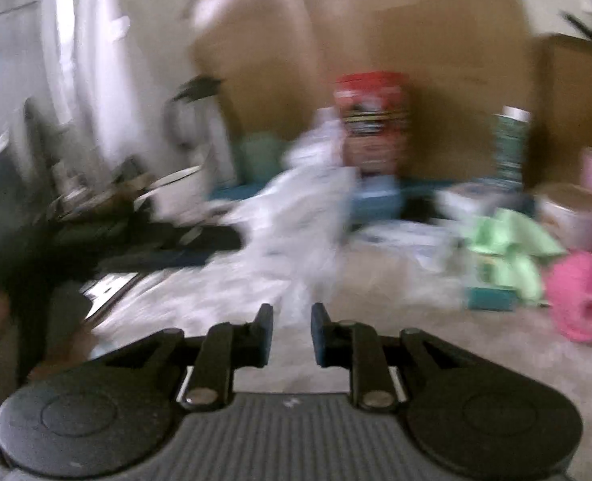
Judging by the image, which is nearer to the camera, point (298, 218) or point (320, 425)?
point (320, 425)

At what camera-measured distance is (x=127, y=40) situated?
596 mm

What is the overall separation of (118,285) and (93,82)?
816 mm

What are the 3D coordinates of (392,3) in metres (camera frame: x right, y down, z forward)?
(0.163, -0.392, 0.364)

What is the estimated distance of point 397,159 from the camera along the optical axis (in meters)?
0.417

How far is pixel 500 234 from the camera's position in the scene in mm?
215

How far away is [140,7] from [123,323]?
88.2 centimetres

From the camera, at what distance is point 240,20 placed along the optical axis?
52.5 centimetres

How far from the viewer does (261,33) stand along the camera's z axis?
0.521 m

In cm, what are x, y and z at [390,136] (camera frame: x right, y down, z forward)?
(13.6, -14.8, 39.7)

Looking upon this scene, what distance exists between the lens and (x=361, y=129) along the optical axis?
417 mm

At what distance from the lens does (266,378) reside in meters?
0.183

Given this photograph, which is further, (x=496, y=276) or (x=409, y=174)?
(x=409, y=174)

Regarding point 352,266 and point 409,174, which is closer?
point 352,266

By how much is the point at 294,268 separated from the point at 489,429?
0.215 meters

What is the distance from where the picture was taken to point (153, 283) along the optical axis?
0.320m

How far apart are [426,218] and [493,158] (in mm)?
232

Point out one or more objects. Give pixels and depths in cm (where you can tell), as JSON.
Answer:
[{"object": "green cloth", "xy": [506, 243], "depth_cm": 20.6}, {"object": "pink fluffy ball", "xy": [582, 299]}, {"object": "tissue pack", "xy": [298, 223], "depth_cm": 25.6}]
